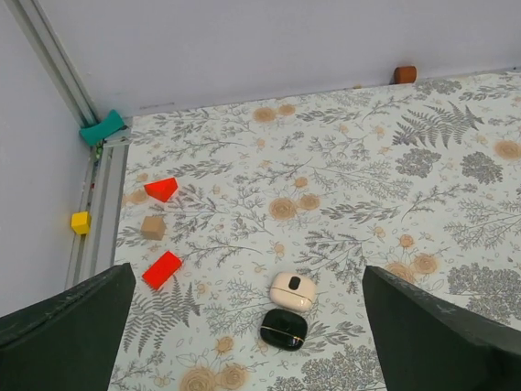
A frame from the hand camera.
### Give me the width of the glossy black rounded case, please. Answer in centimeters. Just the number.
5.1

### In this picture, how far from the camera is the glossy black rounded case (centimeters)? Just the number.
45.5

